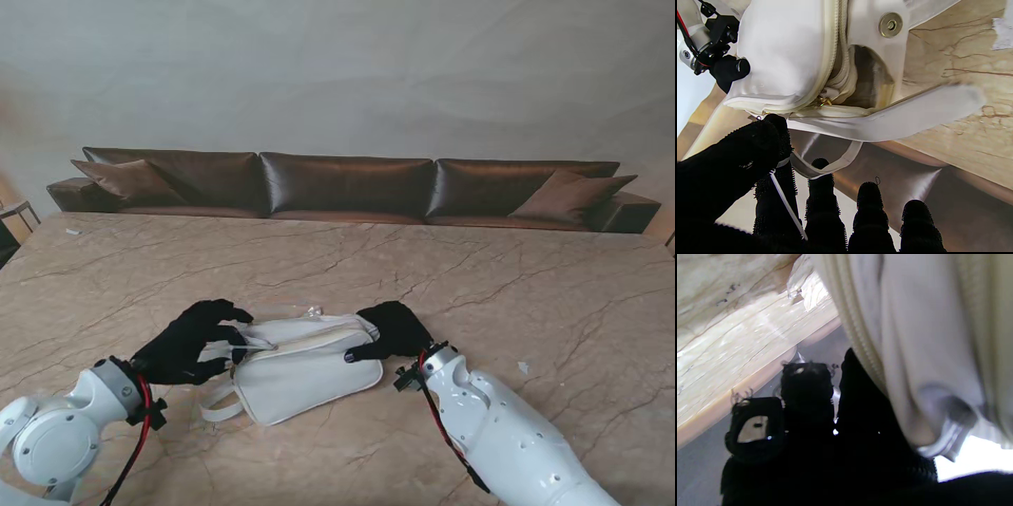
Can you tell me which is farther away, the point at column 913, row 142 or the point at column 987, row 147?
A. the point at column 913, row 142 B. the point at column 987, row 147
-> A. the point at column 913, row 142
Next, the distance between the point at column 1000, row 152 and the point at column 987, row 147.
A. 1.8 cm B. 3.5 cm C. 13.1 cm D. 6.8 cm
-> A. 1.8 cm
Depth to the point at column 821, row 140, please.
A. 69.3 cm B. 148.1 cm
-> A. 69.3 cm
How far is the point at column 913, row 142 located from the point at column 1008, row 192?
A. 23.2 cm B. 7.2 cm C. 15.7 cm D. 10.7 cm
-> A. 23.2 cm
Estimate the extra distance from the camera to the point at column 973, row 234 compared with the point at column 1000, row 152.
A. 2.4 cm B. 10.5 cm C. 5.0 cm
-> B. 10.5 cm
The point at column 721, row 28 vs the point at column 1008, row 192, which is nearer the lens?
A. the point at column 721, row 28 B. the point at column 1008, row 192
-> A. the point at column 721, row 28
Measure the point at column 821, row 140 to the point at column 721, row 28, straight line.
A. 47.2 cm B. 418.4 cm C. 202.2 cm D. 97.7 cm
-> A. 47.2 cm
